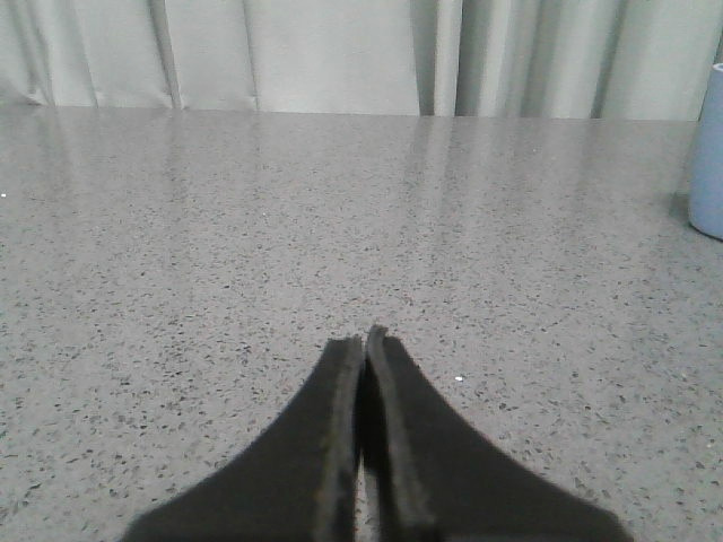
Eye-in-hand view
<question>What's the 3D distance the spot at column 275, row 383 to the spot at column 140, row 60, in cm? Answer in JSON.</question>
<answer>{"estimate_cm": 52.3}</answer>
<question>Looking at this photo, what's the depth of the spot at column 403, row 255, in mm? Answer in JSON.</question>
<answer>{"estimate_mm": 335}</answer>
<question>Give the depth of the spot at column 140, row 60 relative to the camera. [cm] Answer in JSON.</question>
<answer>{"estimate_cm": 62.5}</answer>
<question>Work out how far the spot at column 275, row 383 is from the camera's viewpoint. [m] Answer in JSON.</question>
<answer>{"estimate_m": 0.226}</answer>
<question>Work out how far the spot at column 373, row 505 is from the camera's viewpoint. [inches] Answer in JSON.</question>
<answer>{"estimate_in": 3.8}</answer>
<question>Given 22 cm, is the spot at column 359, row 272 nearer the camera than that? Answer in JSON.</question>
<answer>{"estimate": false}</answer>
